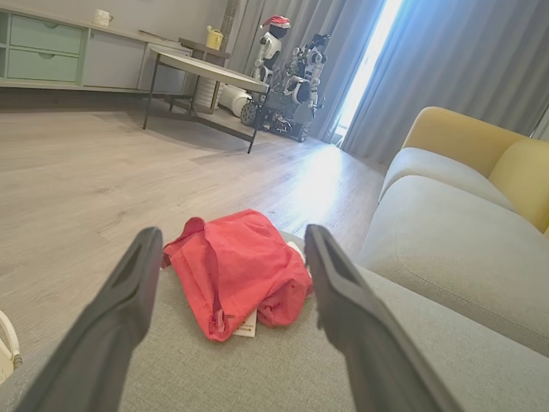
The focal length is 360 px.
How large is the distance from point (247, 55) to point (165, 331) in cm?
406.6

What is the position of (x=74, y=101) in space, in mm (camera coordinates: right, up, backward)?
(-1312, 688, -2223)

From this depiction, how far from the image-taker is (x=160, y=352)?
300mm

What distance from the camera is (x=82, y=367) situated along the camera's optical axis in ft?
0.203

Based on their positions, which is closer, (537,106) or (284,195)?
(284,195)

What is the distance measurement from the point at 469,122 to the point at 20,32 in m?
2.912

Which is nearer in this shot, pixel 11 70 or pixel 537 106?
pixel 11 70

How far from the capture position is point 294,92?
348.5 cm

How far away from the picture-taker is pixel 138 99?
9.325ft

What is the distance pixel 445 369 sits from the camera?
1.289 ft

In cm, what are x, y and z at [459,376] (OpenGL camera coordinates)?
(19.0, -17.7, -39.2)

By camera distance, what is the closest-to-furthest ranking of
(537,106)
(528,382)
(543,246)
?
(528,382), (543,246), (537,106)

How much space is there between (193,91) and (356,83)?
5.688 ft

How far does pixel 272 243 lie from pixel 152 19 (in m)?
2.862

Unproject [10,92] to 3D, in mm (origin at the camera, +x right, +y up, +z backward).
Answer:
(-1581, 689, -1972)

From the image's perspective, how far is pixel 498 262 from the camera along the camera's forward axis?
2.767ft

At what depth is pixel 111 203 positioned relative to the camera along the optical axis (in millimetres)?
1215

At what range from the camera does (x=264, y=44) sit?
3612mm

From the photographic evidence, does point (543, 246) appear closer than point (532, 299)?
No

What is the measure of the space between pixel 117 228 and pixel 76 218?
0.423 feet

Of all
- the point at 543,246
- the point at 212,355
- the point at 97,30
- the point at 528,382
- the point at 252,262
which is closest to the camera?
the point at 212,355

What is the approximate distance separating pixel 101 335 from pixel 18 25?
6.598ft

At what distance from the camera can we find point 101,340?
0.068 m
